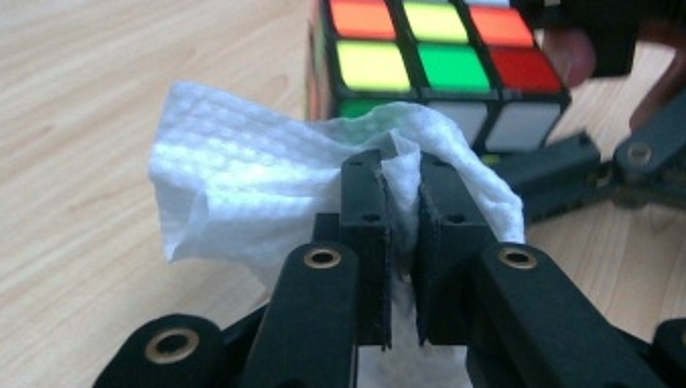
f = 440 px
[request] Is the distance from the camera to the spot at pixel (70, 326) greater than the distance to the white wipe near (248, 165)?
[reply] Yes
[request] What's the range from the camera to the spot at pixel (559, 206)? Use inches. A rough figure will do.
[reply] 6
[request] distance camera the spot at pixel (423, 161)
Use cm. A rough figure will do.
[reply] 10
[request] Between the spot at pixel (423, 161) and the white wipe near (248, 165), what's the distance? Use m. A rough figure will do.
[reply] 0.05
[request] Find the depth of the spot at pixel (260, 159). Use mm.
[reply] 115
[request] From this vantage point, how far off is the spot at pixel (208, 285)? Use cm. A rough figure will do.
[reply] 18
